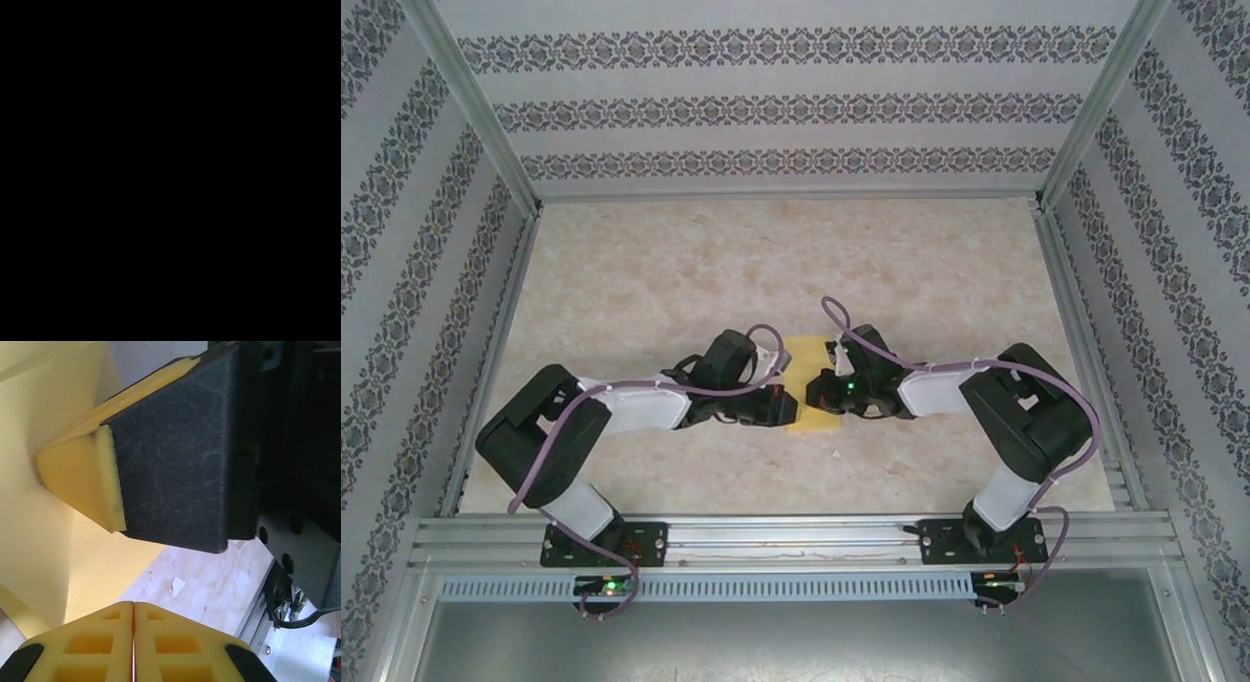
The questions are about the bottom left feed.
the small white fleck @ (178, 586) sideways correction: 2.9 cm to the right
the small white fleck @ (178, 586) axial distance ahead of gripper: 7.1 cm
